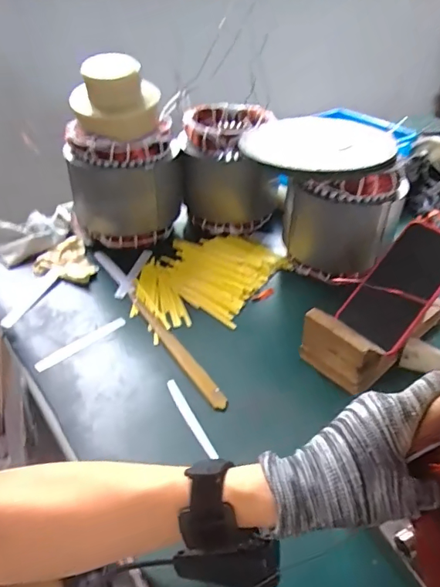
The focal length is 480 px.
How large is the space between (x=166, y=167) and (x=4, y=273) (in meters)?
0.258

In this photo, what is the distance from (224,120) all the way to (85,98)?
0.239 metres

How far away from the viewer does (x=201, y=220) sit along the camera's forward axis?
74.3cm

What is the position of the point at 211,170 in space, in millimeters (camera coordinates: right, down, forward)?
(-11, -176, 681)

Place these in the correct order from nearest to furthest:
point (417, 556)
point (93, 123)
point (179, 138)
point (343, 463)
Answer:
point (343, 463), point (417, 556), point (93, 123), point (179, 138)

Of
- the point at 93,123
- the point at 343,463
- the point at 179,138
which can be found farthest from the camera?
the point at 179,138

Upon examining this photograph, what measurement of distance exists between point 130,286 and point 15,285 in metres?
0.153

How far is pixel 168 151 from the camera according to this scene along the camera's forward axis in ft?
2.237

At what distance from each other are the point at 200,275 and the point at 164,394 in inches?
7.46

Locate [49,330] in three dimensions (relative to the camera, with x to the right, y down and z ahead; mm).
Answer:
(-197, 42, 576)

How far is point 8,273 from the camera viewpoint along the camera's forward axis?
26.06 inches

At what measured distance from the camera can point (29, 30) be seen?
3.467 ft

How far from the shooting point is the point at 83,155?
626mm

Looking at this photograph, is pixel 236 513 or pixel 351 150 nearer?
pixel 236 513

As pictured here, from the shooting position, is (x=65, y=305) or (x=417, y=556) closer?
(x=417, y=556)

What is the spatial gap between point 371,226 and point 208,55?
112.9 centimetres

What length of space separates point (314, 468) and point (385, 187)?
39.5cm

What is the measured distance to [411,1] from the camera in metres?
1.507

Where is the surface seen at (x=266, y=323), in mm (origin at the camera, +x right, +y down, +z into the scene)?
(59, 37, 599)

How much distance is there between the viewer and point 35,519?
0.308 metres

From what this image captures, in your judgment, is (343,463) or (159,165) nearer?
(343,463)

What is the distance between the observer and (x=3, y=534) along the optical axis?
11.92 inches

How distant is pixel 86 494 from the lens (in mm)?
322
